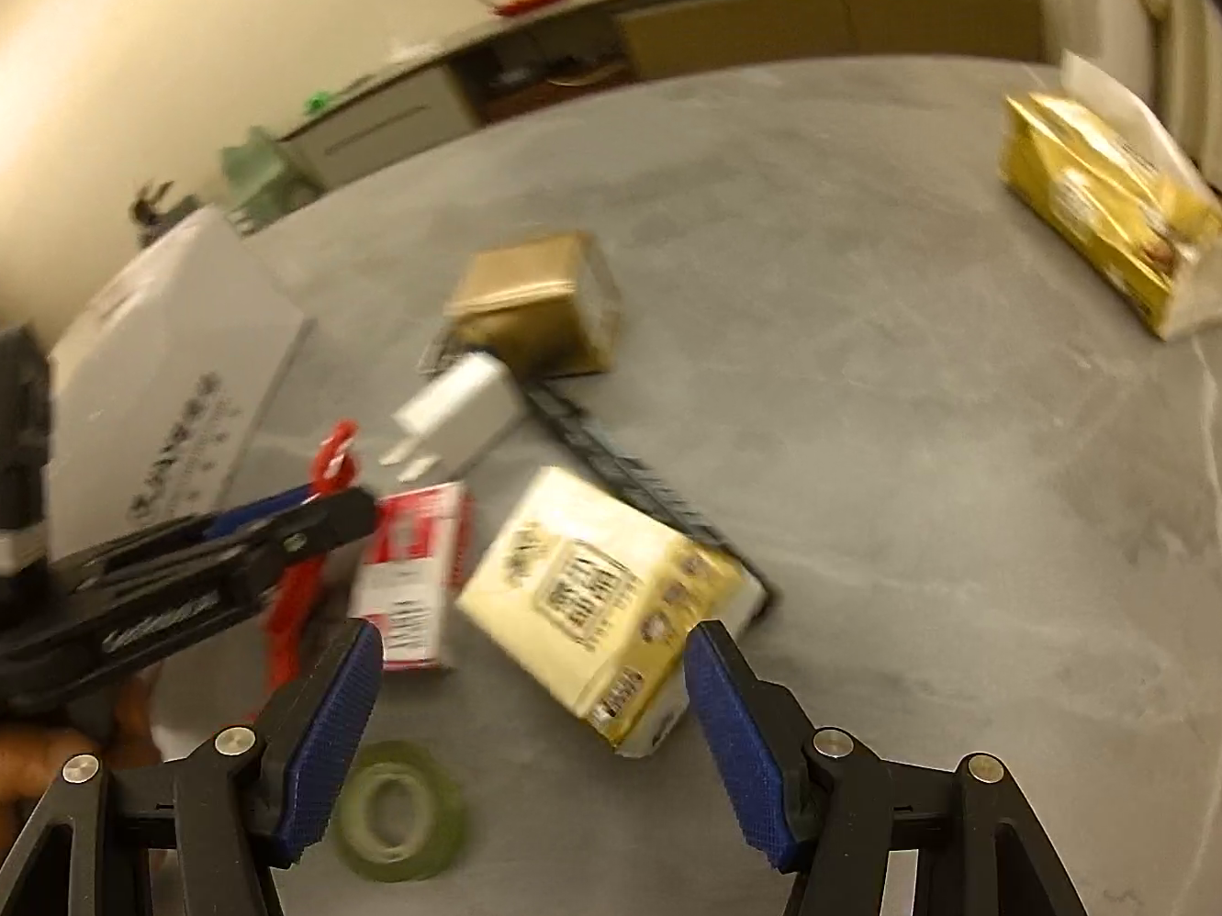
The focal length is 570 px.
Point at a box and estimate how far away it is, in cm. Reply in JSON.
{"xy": [593, 595], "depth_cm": 14.1}
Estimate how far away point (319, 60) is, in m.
1.463
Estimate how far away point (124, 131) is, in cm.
169.3
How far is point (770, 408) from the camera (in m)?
0.186
